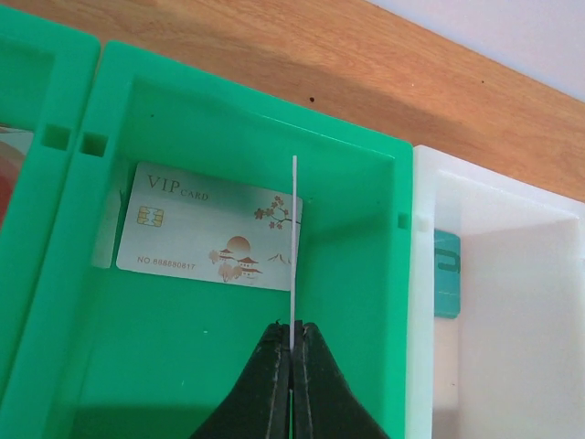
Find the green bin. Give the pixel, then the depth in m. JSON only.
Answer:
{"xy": [228, 101], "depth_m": 0.121}

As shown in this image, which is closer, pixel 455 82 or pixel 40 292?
pixel 40 292

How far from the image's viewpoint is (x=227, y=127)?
0.14 metres

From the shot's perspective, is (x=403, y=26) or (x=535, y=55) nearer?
(x=403, y=26)

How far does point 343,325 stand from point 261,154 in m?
0.08

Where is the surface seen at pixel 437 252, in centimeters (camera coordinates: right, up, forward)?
(9.8, -2.4, 23.8)

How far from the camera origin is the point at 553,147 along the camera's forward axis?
32.4 cm

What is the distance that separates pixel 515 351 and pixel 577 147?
0.24 metres

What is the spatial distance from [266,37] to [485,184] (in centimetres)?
15.6

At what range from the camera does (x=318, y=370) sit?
0.221 feet

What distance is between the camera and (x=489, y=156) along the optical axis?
0.29 meters

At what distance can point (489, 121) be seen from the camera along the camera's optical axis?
0.968 ft

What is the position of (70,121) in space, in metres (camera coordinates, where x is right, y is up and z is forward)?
(-0.062, 0.027, 0.101)

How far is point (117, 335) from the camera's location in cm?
16.1

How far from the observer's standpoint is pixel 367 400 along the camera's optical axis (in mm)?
132

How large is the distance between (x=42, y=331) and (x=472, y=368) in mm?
236

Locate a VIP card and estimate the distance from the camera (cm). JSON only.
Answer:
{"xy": [201, 229], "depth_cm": 18.2}

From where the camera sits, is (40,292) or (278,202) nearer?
(40,292)

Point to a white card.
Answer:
[294,238]

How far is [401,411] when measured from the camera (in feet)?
0.41
